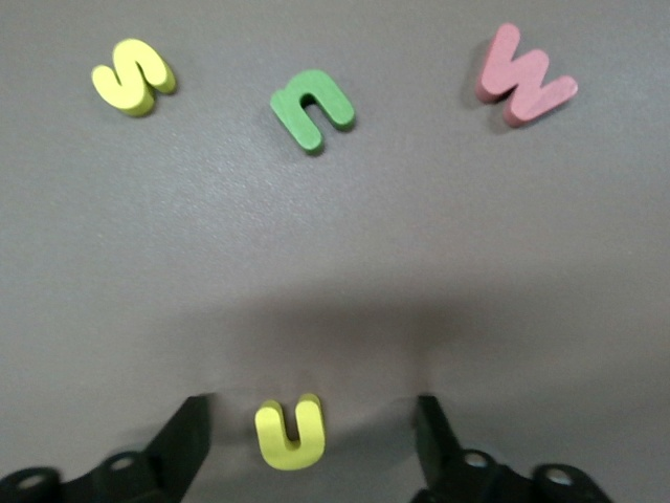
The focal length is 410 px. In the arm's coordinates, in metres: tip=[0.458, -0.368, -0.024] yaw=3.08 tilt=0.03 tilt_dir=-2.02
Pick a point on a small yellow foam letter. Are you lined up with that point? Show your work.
Small yellow foam letter: at (283, 453)
Where the gripper would land: (312, 409)
Error right in the image ≈ -0.011 m
Error up in the image ≈ -0.008 m
Image right, in the arm's axes = (cos(yaw), sin(yaw)) = (cos(3.08), sin(3.08)) = (-0.998, 0.062)
Image up, in the arm's axes = (-sin(yaw), cos(yaw)) = (-0.062, -0.998)
Move = error right * image right + error up * image up = -0.011 * (-0.998, 0.062) + (-0.008) * (-0.062, -0.998) = (0.011, 0.007) m
Goal = tip + move = (0.458, -0.368) + (0.011, 0.007) = (0.469, -0.361) m
Length of the move = sqrt(0.011^2 + 0.007^2) = 0.013 m
Lined up (within 0.02 m)? 0.013 < 0.02, so yes
